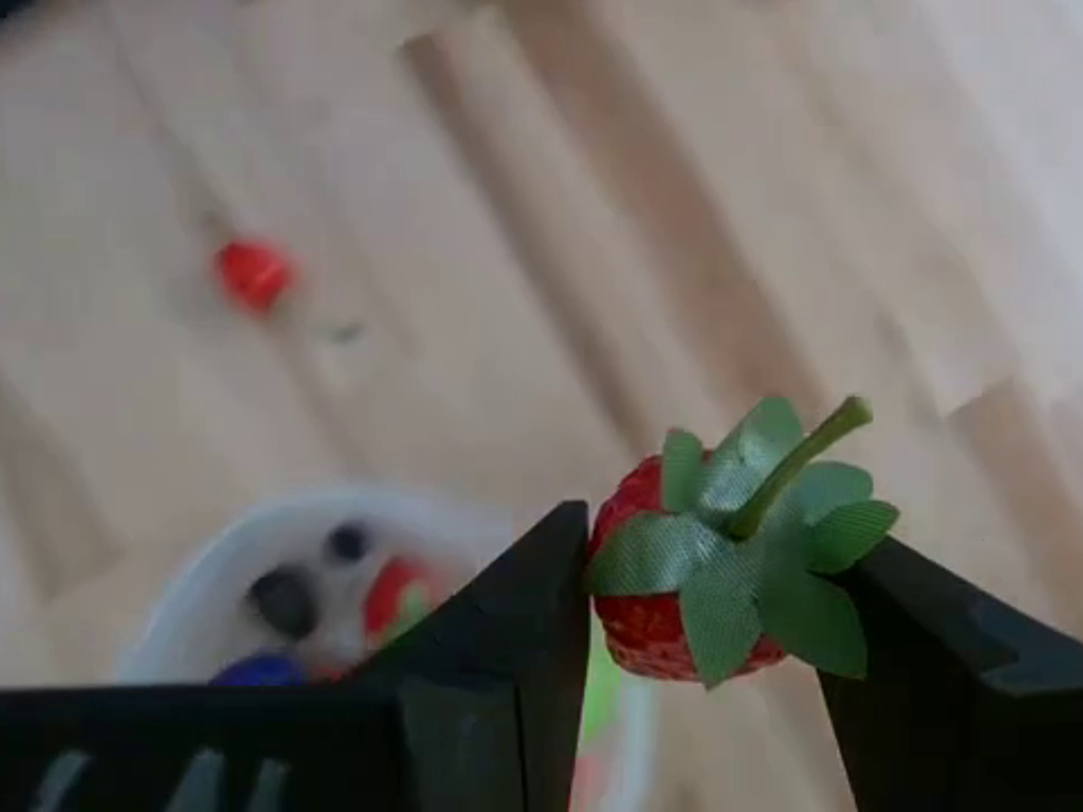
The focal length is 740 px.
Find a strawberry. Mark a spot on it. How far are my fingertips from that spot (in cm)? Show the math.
Where the fingertips would meet: pixel (703, 534), depth ≈ 10.9 cm
Strawberry: pixel (734, 522), depth ≈ 8.8 cm
Ahead = object depth - fingertip depth = 8.8 - 10.9 = -2.1 cm
Right of the fingertips ≈ 0.2 cm
Down from the fingertips ≈ -0.5 cm
Distance = sqrt(ahead^2 + right^2 + down^2) = sqrt((-2.1)^2 + 0.2^2 + (-0.5)^2) = 2.2 cm
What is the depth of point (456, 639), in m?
0.065
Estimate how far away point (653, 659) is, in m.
0.096
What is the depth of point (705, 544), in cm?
8.7
